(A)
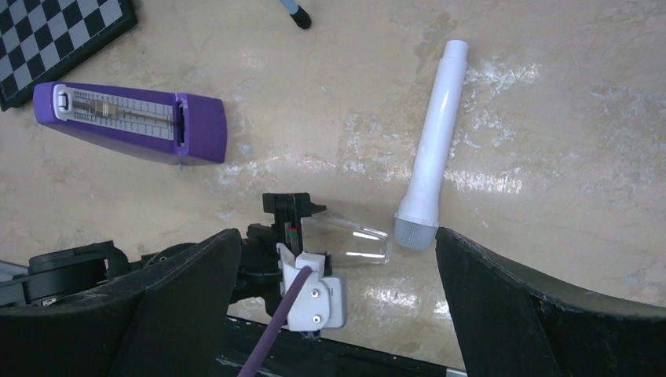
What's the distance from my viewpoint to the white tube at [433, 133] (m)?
About 0.371 metres

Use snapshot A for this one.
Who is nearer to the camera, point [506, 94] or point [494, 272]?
Point [494, 272]

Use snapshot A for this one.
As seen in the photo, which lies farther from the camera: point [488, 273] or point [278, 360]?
Point [278, 360]

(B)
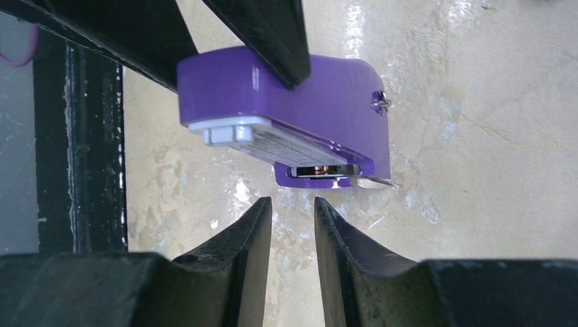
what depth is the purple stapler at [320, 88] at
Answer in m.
About 0.141 metres

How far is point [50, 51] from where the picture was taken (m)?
About 0.339 metres

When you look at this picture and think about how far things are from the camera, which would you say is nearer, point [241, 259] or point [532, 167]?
Point [241, 259]

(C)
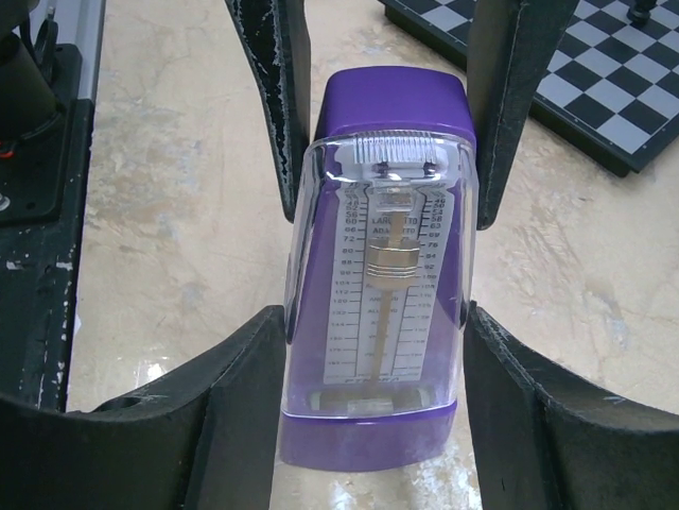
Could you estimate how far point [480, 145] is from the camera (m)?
About 0.124 metres

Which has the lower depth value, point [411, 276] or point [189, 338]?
Point [411, 276]

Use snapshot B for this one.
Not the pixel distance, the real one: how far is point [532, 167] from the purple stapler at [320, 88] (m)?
About 0.244 metres

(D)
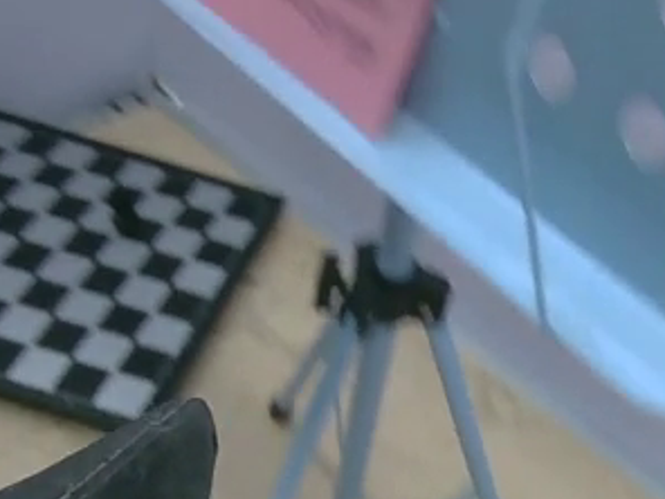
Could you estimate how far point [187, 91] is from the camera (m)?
About 1.118 metres

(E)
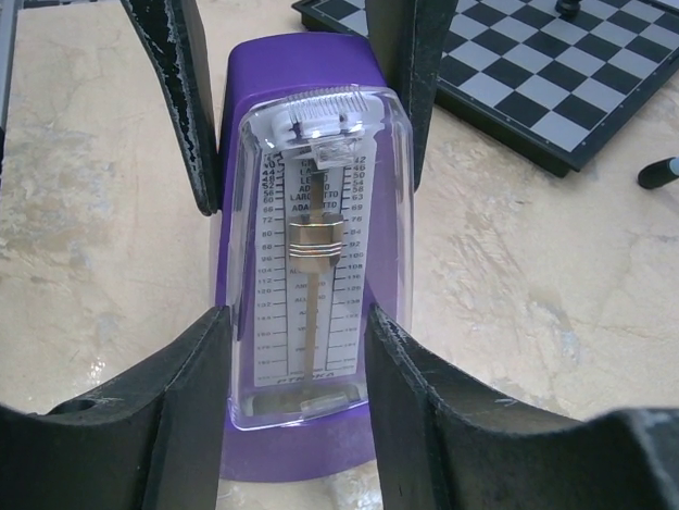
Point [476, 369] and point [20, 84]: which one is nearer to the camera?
Point [476, 369]

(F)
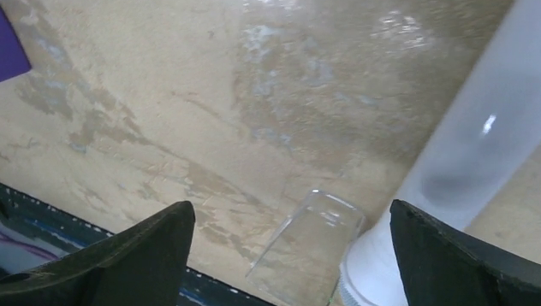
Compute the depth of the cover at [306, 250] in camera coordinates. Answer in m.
About 0.279 metres

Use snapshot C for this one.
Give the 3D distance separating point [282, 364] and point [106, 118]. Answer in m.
About 0.354 metres

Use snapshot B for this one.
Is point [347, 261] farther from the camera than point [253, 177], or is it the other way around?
Point [253, 177]

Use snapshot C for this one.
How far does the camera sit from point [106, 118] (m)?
About 0.401 metres

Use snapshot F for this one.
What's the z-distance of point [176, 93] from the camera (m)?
About 0.229 metres

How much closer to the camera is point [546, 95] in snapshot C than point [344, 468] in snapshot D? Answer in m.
0.219 metres

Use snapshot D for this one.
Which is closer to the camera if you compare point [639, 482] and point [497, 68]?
Point [497, 68]

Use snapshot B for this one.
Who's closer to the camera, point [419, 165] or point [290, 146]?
Point [290, 146]

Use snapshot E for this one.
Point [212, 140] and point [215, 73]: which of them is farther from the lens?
Point [215, 73]

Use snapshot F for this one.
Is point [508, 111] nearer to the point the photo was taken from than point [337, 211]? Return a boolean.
True

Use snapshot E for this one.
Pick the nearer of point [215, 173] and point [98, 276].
Point [215, 173]

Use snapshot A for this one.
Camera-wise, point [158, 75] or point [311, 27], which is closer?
Point [311, 27]

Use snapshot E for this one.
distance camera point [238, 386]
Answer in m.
About 0.159 metres

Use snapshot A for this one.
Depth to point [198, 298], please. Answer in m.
About 0.105 metres

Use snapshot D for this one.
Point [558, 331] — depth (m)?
About 0.325 metres

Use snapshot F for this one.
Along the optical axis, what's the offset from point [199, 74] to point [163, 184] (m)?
About 0.098 metres

